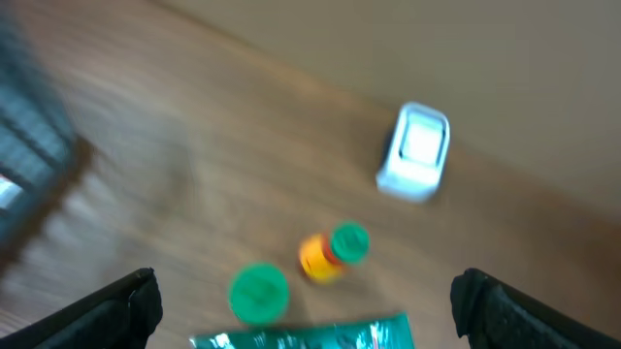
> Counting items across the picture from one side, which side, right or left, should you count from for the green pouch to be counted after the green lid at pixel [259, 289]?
left
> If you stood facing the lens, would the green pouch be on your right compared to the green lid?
no
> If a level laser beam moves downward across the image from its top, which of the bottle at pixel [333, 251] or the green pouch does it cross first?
the bottle
